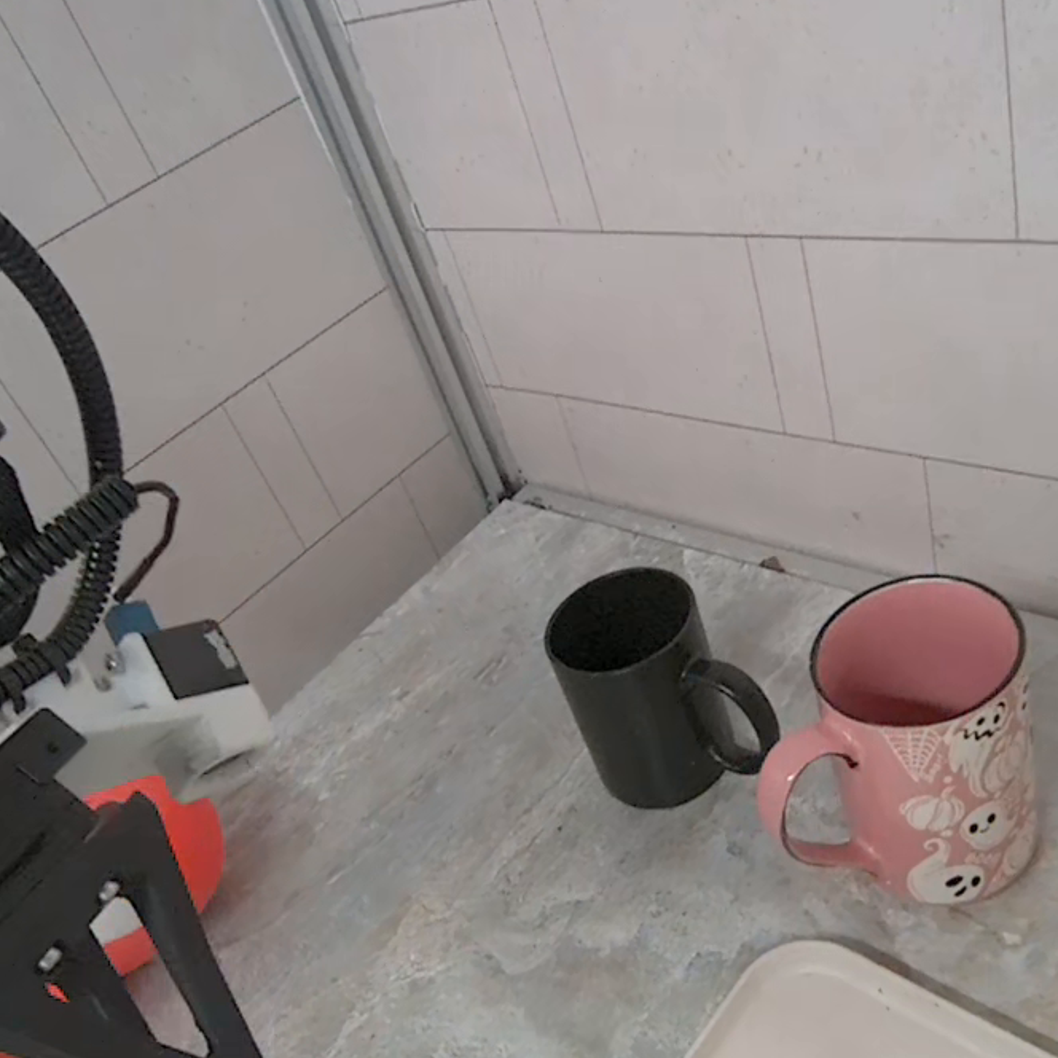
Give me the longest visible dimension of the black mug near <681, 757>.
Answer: roughly 12.2 centimeters
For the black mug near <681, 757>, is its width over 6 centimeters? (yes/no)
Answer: yes
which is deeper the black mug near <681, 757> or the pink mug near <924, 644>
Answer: the black mug
